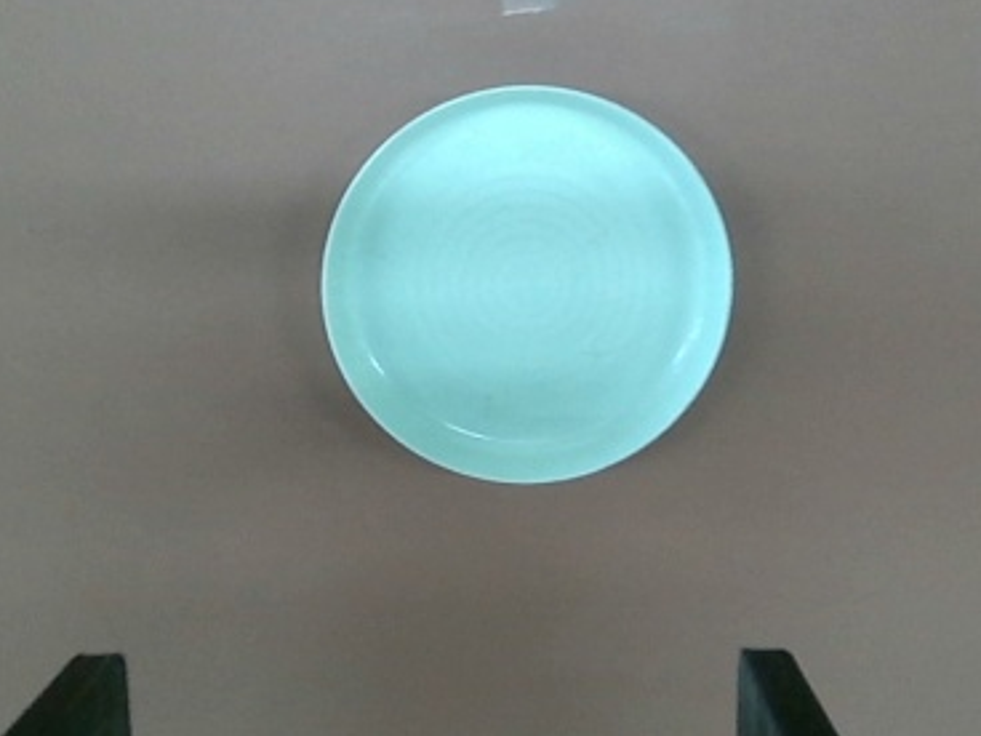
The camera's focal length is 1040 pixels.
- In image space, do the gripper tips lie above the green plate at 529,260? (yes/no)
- no
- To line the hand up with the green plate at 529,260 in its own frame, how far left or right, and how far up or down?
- right by 2.4 cm / up by 4.6 cm
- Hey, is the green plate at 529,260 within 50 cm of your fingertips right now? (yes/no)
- yes
